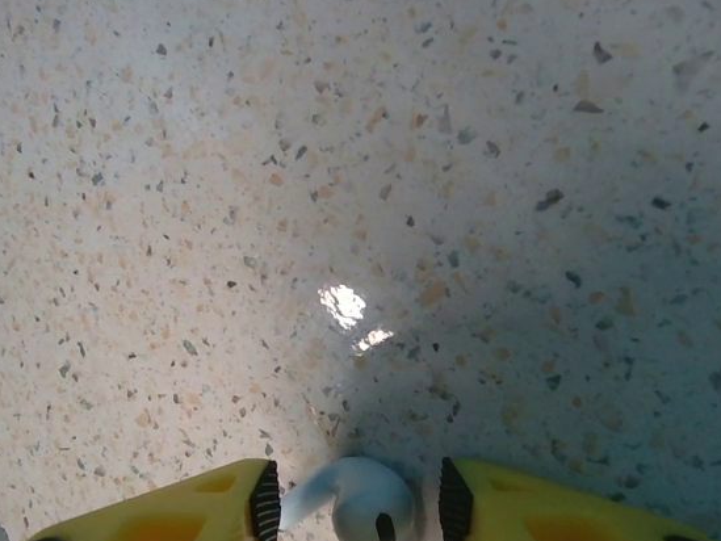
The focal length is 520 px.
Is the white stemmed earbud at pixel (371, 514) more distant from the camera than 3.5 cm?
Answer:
yes
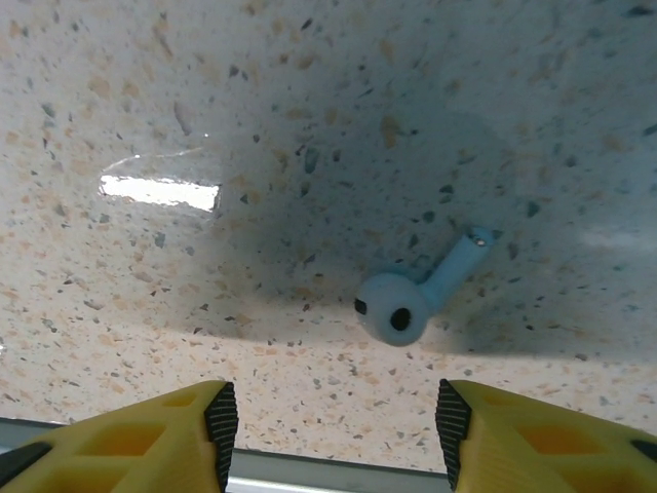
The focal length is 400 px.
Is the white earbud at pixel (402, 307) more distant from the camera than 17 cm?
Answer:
no
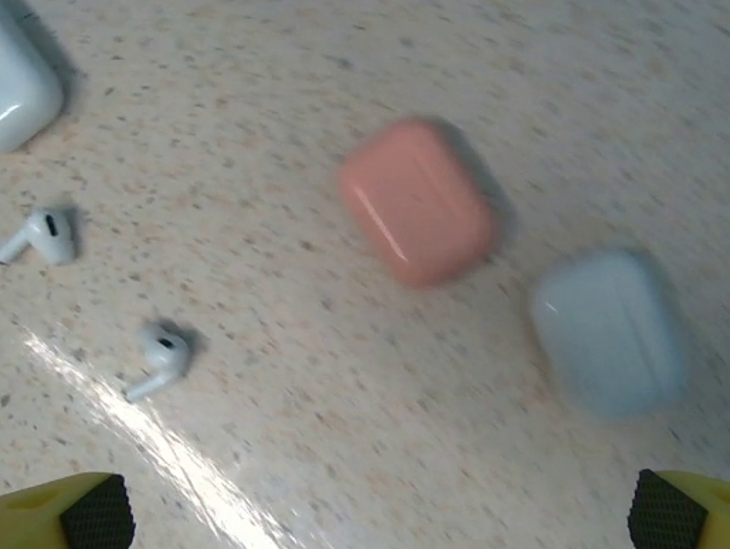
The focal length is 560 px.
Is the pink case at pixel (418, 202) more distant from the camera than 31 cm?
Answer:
no
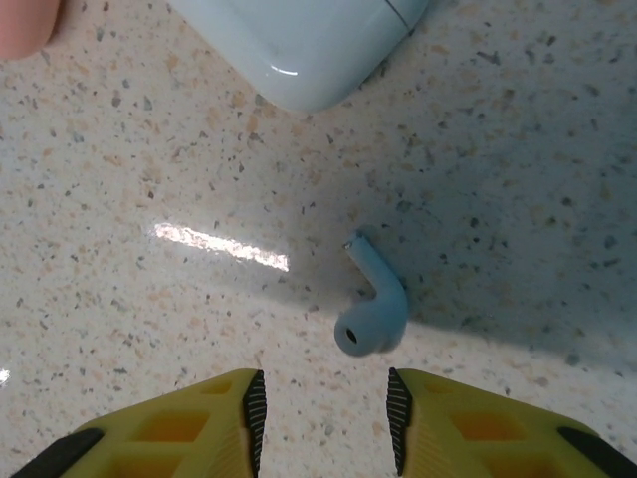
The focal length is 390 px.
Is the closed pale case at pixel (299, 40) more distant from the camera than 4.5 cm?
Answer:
yes
